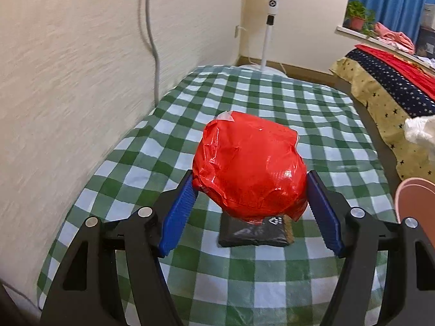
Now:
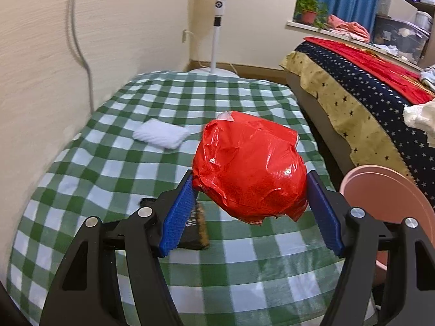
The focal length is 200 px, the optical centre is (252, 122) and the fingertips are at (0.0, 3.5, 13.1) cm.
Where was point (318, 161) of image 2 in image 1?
[379, 170]
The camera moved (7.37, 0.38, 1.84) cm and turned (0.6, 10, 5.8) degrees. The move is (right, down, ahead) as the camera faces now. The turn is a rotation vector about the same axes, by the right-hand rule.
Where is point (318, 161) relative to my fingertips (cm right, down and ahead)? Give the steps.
Same point in image 1: (379, 170)
Lens distortion: too large to triangulate
Depth: about 32.1 cm
Right of the camera: about 11.1 cm
Down from the camera: about 6.6 cm
From the fingertips = (right, down, depth) - fingertips = (11.1, 6.6, 32.1) - (0.0, 3.5, 13.1) = (11.1, 3.1, 19.0) cm
Would the fingertips close on that exact spot? no
